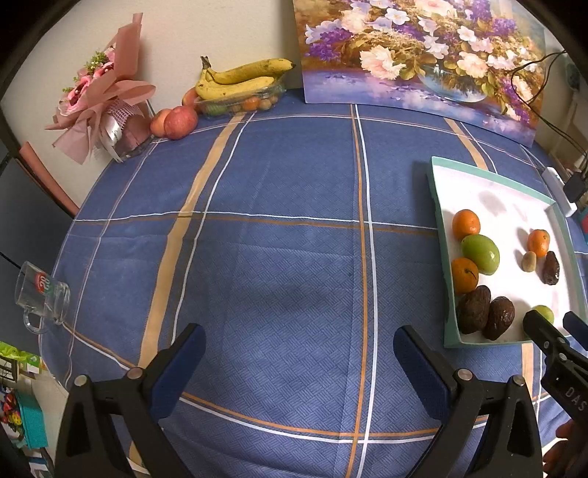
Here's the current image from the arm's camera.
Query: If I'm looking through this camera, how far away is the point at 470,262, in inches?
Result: 6.6 in
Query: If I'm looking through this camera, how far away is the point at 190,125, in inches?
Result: 14.4 in
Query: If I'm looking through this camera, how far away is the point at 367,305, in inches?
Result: 7.7 in
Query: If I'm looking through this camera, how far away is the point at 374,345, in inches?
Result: 7.0 in
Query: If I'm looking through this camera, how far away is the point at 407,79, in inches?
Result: 11.3 in
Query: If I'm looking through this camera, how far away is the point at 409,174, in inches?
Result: 10.1 in
